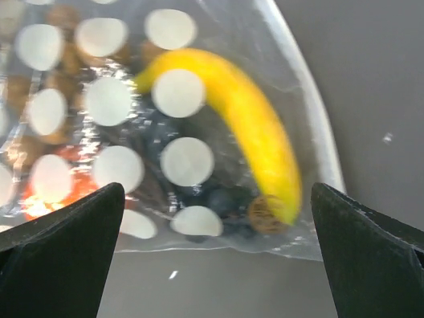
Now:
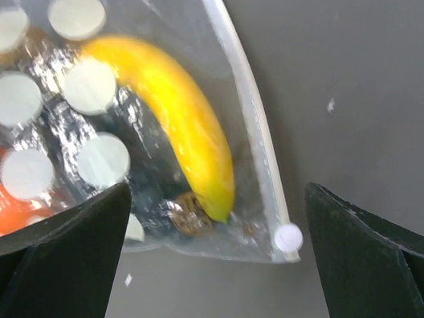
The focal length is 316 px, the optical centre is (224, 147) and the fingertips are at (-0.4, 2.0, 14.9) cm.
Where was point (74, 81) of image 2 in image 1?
[165, 88]
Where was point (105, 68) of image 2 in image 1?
[194, 78]
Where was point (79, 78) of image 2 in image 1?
[170, 85]
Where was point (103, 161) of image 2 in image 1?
[187, 162]
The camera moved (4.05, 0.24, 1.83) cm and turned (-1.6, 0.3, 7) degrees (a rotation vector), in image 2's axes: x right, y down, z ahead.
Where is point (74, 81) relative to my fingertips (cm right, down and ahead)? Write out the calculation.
In image 1: (165, 88)
Lens distortion: small
With the camera's turn undone = (165, 88) rotated by (1.6, -0.3, -7) degrees = (156, 87)
Parallax in x = 156 - 74 = 82 px
Pixels from centre = 156 - 224 = -68 px
Depth = (focal length · move right - pixels from centre · move ahead) / parallax = (316 · 4.05 - (-68) · 1.83) / 82 = (1279.8 - (-124.44)) / 82 = 1404.24 / 82 = 17.1 cm
Right of the camera = (x - centre x) · depth / focal length = (74 - 224) · 17.1 / 316 = -8.1 cm
Down from the camera = (y - centre y) · depth / focal length = (81 - 147) · 17.1 / 316 = -3.6 cm
From the fingertips = (right, down, depth) - fingertips = (-8.1, -3.6, 17.1) - (-0.4, 2.0, 14.9) = (-7.7, -5.6, 2.2) cm
Would the fingertips close on that exact spot? no
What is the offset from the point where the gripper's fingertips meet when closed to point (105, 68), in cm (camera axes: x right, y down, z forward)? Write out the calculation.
In image 1: (194, 78)
Lens distortion: small
With the camera's turn undone = (194, 78) rotated by (1.6, -0.3, -7) degrees = (183, 73)
Parallax in x = 183 - 105 = 78 px
Pixels from centre = 183 - 224 = -41 px
Depth = (focal length · move right - pixels from centre · move ahead) / parallax = (316 · 4.05 - (-41) · 1.83) / 78 = (1279.8 - (-75.03)) / 78 = 1354.83 / 78 = 17.4 cm
Right of the camera = (x - centre x) · depth / focal length = (105 - 224) · 17.4 / 316 = -6.6 cm
Down from the camera = (y - centre y) · depth / focal length = (68 - 147) · 17.4 / 316 = -4.3 cm
From the fingertips = (right, down, depth) - fingertips = (-6.6, -4.3, 17.4) - (-0.4, 2.0, 14.9) = (-6.2, -6.3, 2.5) cm
Would the fingertips close on that exact spot? no
